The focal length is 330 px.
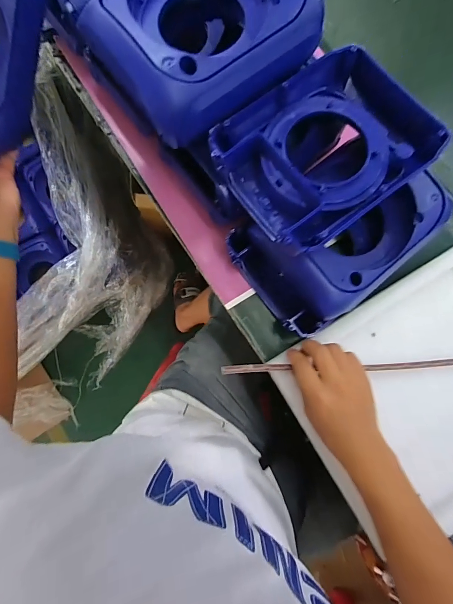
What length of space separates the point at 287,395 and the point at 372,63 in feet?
1.368

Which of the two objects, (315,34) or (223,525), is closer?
(223,525)

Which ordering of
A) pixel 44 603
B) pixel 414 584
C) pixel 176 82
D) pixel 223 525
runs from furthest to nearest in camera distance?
1. pixel 414 584
2. pixel 176 82
3. pixel 223 525
4. pixel 44 603

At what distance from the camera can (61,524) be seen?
169 millimetres

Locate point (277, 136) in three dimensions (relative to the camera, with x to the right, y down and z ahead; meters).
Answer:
(0.061, -0.196, 0.383)

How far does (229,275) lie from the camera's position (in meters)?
0.498

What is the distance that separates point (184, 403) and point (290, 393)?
0.679 ft

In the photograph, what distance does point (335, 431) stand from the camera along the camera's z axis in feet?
1.250

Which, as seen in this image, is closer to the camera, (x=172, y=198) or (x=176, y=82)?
(x=176, y=82)

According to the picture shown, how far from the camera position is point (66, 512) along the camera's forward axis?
177 millimetres

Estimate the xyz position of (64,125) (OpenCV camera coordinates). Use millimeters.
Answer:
(-520, -568, 1028)

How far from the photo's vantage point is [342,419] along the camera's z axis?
37.3 centimetres

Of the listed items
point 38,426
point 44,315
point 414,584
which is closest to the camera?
point 414,584

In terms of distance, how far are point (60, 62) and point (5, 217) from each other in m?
0.344

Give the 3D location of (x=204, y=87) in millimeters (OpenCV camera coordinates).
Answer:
(-22, -220, 329)

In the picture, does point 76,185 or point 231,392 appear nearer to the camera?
point 231,392

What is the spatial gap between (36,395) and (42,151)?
81.4 cm

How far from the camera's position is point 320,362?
1.288 ft

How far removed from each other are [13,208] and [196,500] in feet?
1.249

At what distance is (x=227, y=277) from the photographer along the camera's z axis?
497 millimetres

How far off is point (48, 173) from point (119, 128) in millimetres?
612

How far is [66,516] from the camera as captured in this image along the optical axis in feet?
0.572

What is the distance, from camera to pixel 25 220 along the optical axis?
1.011 meters
